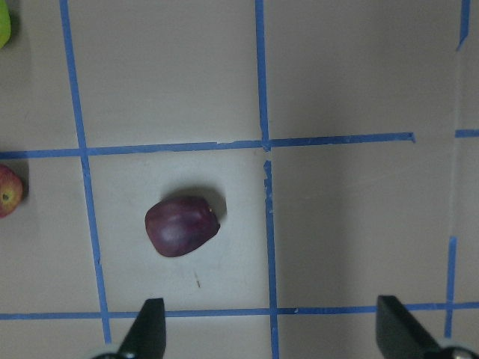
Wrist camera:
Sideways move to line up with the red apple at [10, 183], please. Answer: Left by 29.7 centimeters
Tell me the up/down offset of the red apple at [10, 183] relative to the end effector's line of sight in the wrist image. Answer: Up by 2.6 centimeters
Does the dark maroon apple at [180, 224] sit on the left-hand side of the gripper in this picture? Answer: Yep
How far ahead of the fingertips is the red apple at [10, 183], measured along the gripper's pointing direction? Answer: Roughly 27.0 centimeters
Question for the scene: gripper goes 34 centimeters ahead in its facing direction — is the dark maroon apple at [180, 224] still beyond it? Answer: Nope
